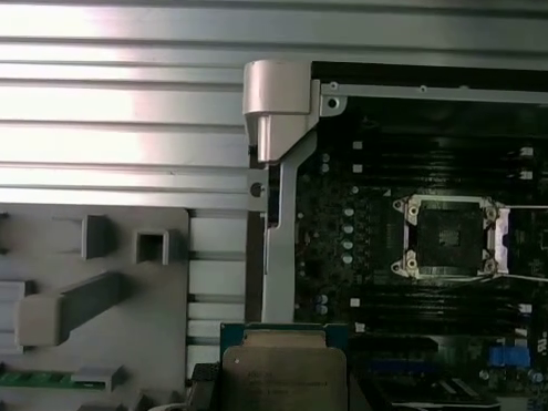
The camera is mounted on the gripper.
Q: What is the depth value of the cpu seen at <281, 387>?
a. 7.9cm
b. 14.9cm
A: b
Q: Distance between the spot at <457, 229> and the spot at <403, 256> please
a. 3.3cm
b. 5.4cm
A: b
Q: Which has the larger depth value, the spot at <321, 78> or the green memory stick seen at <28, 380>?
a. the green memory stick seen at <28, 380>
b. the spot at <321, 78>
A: a
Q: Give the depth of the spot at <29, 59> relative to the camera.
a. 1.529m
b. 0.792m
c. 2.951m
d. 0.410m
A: d
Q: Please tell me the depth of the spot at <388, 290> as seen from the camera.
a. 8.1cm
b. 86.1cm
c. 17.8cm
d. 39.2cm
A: d
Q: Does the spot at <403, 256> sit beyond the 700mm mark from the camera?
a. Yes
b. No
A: b
